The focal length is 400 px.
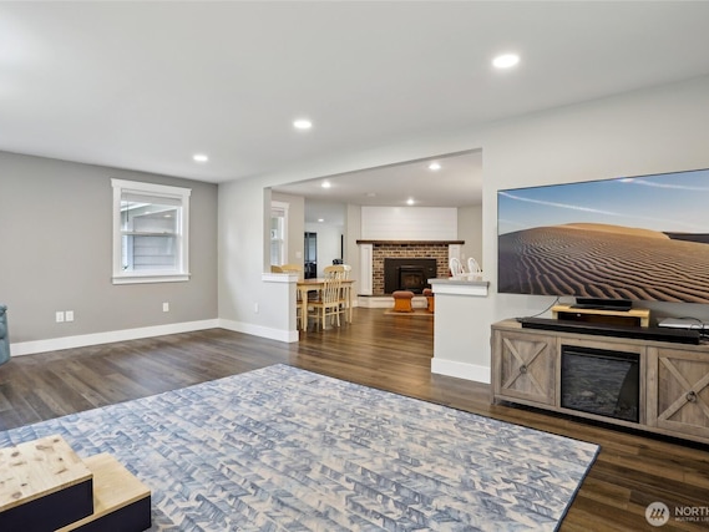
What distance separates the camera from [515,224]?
10.5 ft

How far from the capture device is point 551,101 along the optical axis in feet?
10.1

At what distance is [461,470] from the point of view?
6.97ft

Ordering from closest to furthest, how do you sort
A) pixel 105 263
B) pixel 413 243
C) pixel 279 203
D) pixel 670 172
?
pixel 670 172 < pixel 105 263 < pixel 279 203 < pixel 413 243

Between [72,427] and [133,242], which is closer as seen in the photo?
[72,427]

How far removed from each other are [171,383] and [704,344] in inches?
161

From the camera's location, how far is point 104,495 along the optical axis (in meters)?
1.67

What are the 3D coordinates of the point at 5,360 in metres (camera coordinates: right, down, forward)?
(-3.47, 0.94, 4.00)

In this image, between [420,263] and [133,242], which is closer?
[133,242]

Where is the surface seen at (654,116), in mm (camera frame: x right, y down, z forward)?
(2152, -1071, 2796)

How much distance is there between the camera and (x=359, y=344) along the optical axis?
17.6 ft

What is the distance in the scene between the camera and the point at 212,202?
262 inches

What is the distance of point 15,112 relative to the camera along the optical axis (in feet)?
11.2

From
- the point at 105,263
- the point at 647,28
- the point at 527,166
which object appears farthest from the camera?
the point at 105,263

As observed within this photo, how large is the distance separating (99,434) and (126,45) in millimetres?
2450

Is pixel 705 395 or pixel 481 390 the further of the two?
pixel 481 390

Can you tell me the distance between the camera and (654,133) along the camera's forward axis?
2.79 metres

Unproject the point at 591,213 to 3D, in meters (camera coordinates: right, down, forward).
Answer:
(1.72, -0.38, 2.85)

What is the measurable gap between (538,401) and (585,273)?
1.00 metres

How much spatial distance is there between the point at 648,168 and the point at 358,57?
2202 millimetres

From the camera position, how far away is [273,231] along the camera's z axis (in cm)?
791

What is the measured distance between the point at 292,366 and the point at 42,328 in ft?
10.7

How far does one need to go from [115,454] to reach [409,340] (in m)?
3.95
